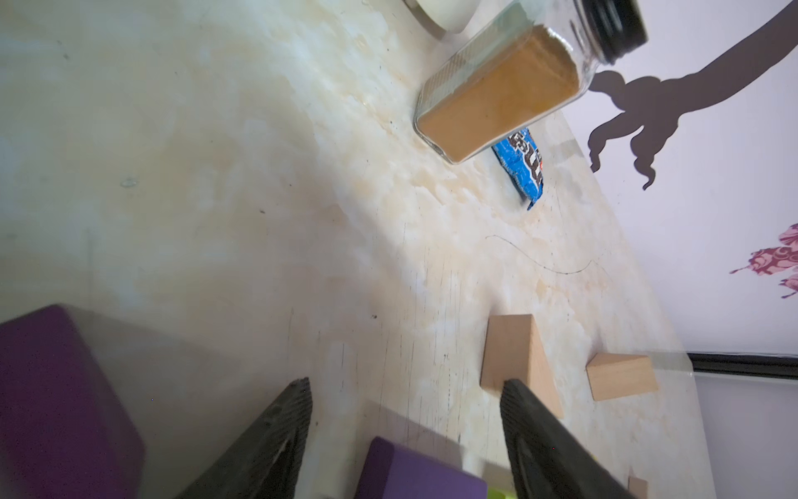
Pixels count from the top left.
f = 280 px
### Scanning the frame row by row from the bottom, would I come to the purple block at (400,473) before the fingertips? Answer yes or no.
yes

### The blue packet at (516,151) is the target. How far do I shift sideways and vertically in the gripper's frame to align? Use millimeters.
right 94, up 45

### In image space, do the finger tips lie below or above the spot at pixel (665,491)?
above

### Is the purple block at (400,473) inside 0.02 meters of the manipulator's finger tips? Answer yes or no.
no

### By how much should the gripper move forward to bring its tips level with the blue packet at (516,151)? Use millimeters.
170

